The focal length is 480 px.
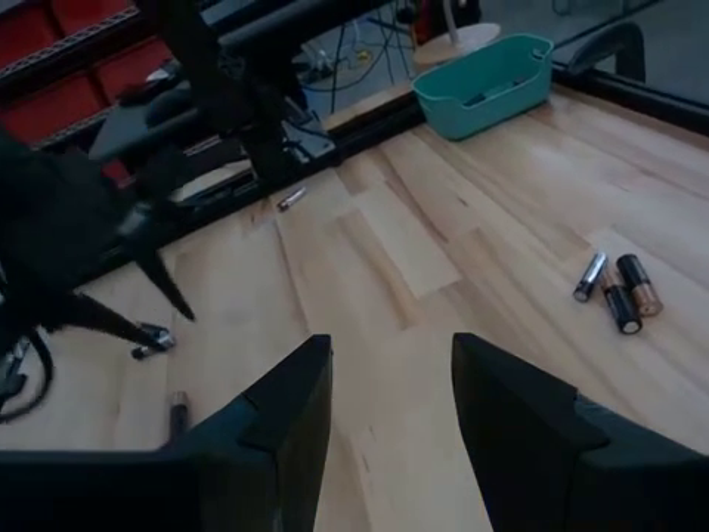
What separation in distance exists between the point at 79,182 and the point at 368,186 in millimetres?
356

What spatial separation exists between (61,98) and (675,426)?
2693 mm

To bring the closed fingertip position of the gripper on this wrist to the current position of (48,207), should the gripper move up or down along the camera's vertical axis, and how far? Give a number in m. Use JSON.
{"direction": "up", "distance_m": 0.050}

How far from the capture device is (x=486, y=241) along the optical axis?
41.9 cm

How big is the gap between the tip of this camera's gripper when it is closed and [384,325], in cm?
27.6

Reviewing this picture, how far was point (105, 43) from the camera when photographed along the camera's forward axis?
2197mm

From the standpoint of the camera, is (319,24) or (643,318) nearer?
(643,318)

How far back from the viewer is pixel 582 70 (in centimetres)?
55.3

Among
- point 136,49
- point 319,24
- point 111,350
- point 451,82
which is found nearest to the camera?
point 111,350

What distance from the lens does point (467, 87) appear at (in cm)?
62.5

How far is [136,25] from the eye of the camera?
2174 millimetres

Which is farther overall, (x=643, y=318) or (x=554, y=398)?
(x=643, y=318)

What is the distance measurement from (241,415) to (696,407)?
0.281 meters

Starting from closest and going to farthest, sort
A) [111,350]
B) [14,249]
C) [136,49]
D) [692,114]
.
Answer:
[14,249] → [692,114] → [111,350] → [136,49]

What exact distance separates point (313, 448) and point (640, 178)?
43.0cm

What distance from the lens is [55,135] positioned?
7.570 feet

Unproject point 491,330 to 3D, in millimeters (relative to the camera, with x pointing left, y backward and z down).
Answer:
(-97, -344, 46)

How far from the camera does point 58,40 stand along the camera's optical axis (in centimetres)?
209.0

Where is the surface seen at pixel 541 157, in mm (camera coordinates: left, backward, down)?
(-188, -489, -109)

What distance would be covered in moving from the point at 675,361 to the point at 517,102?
0.367 metres

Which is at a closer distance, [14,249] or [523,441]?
[523,441]

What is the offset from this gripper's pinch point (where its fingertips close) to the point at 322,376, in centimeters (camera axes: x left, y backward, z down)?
(1.3, 2.3, 0.1)

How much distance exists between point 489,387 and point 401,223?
40.8cm

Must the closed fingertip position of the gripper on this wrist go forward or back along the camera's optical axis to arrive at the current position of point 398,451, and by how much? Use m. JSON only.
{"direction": "forward", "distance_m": 0.187}

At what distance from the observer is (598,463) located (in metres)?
0.055

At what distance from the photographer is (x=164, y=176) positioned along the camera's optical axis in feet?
1.017

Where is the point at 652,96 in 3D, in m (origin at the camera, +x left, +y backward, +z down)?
(-0.288, -0.471, -0.164)
